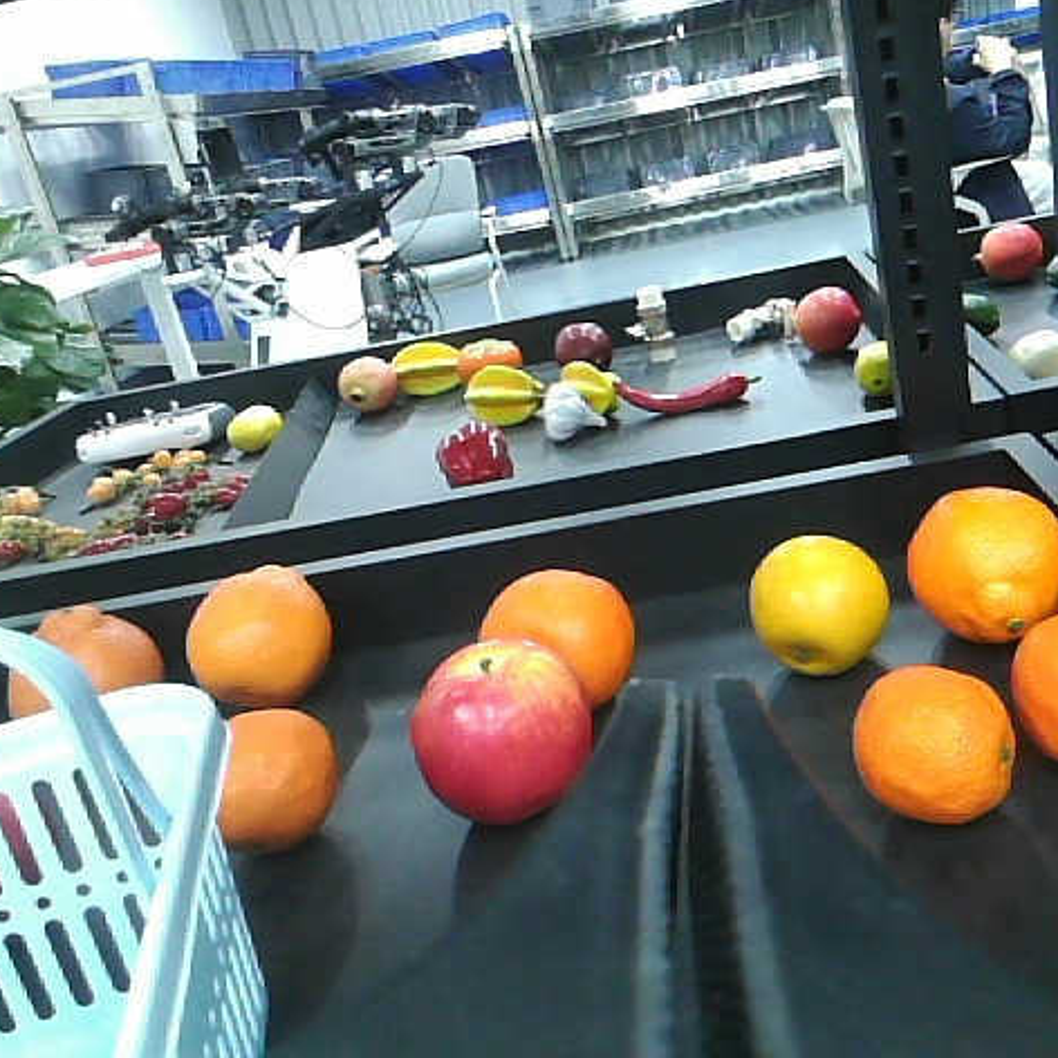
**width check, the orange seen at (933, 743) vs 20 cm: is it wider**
no

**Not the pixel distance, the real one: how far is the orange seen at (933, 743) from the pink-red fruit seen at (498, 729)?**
roughly 21.8 cm

